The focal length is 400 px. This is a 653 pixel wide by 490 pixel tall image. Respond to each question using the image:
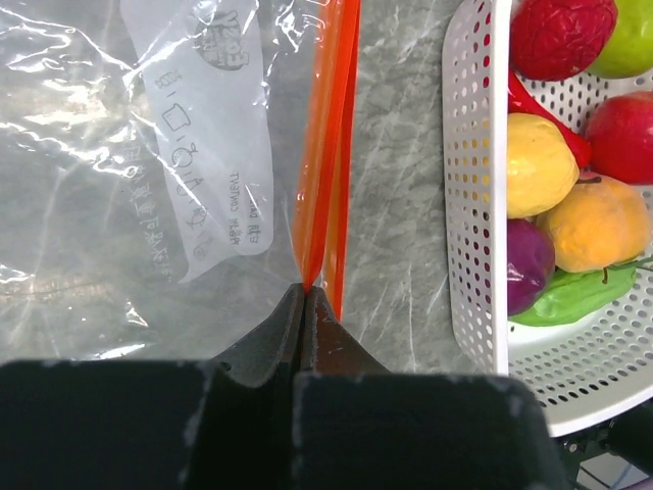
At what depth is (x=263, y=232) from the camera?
27.8 centimetres

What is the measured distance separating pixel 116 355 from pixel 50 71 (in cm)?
17.4

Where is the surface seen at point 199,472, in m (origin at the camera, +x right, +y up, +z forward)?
(-0.011, -0.020, 0.035)

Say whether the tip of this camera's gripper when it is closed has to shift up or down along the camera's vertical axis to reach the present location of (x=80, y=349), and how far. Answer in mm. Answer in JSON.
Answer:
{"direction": "down", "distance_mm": 47}

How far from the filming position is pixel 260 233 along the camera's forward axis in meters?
0.277

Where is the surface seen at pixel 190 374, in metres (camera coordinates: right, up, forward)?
(-0.011, -0.011, 0.033)

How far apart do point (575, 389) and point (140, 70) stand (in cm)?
40.4

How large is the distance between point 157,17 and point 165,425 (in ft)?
0.859

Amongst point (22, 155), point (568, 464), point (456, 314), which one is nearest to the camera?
point (22, 155)

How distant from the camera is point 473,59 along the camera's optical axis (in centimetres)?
24.3

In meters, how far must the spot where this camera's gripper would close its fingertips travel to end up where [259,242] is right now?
0.136

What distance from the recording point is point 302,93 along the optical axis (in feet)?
0.877

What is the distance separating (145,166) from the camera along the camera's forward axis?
24.4 cm

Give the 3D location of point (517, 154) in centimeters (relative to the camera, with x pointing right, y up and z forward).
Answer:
(12.4, 6.0, 25.4)

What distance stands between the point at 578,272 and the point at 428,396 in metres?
0.350

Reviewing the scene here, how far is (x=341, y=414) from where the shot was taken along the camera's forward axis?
3.1 cm

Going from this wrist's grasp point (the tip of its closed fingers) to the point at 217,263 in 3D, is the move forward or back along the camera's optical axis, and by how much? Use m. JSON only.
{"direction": "forward", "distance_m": 0.122}

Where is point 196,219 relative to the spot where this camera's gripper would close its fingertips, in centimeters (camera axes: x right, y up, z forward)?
(-7.8, 3.6, 11.1)

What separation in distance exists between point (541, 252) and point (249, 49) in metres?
0.246

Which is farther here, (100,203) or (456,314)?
(456,314)

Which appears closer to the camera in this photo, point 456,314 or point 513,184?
point 513,184

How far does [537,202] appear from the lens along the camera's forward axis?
10.41 inches

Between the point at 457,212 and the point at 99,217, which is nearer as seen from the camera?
the point at 99,217

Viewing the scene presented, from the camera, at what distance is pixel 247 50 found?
250 mm

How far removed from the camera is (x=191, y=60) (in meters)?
0.240

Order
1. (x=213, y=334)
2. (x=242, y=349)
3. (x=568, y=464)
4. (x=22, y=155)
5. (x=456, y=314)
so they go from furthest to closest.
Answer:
(x=568, y=464)
(x=456, y=314)
(x=213, y=334)
(x=22, y=155)
(x=242, y=349)

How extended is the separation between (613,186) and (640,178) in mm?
28
